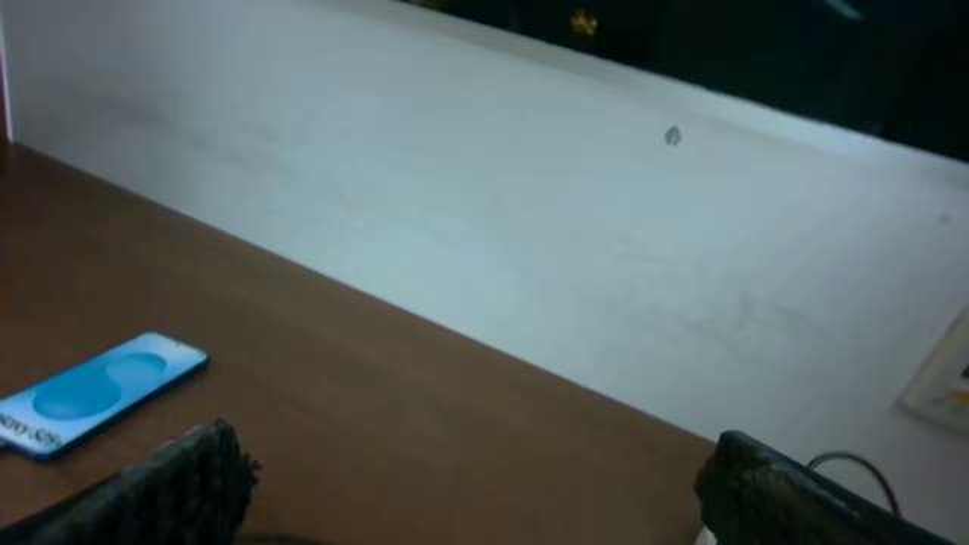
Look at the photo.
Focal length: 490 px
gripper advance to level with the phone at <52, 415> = 9 inches
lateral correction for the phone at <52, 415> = left
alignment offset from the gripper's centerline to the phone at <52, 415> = 13 inches to the left, 7 inches down
